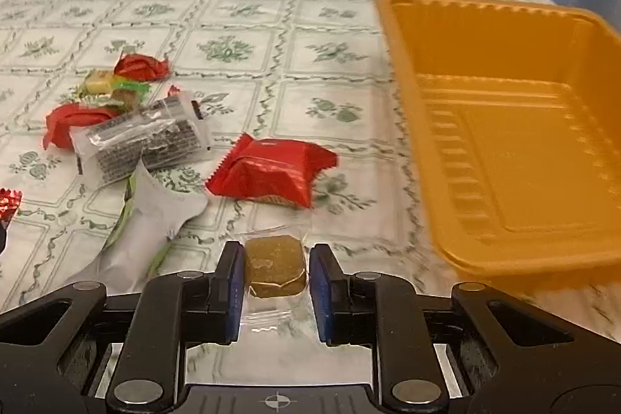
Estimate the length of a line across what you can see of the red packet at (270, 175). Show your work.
Physical span ≈ 3.5 cm
Edge pixels: (267, 202), (276, 139)
Span in pixels = sqrt((276 - 267)^2 + (202 - 139)^2) = 64 px
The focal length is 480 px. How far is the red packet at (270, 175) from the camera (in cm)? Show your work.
Distance = focal length * physical span / span in pixels = 480 * 3.5 / 64 = 26.2 cm
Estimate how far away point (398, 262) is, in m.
0.23
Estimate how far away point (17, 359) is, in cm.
5.9
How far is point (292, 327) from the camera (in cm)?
20.6
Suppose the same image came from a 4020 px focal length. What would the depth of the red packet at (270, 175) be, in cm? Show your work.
Distance = focal length * physical span / span in pixels = 4020 * 3.5 / 64 = 219.8 cm
